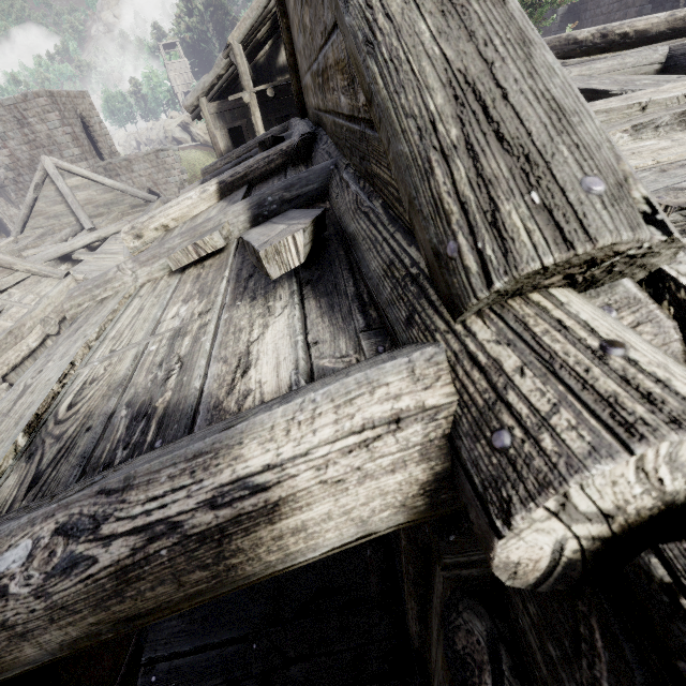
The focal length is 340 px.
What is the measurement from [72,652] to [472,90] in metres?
1.59

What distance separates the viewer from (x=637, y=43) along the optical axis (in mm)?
6160

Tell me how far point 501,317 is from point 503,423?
0.22 meters

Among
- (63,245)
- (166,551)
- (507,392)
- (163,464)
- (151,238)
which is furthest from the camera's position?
(63,245)

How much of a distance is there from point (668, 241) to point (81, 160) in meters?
32.7

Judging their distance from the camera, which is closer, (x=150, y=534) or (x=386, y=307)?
(x=150, y=534)

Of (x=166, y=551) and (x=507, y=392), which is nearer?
(x=507, y=392)

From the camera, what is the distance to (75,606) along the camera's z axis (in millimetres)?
764

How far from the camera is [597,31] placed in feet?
21.1

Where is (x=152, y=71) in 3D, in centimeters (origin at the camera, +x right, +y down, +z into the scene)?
(-4181, -5971, 7538)

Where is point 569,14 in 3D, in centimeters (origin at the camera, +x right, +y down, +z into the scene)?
(1546, -2240, 2339)

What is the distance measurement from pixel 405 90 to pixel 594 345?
2.36ft

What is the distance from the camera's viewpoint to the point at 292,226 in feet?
4.76

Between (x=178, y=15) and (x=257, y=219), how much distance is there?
8171 cm

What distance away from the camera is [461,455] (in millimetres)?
634

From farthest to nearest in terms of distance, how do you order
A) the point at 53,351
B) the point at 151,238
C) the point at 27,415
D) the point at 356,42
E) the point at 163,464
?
the point at 151,238 > the point at 53,351 > the point at 27,415 > the point at 356,42 > the point at 163,464

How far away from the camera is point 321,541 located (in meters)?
0.76

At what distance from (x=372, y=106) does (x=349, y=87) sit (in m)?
0.66

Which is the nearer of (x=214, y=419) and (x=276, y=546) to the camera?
(x=276, y=546)

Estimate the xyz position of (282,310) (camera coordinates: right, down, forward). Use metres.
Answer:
(-0.26, -0.14, 1.47)

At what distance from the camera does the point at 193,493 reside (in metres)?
0.74

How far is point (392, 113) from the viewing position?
2.89 feet

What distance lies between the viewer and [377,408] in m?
0.71
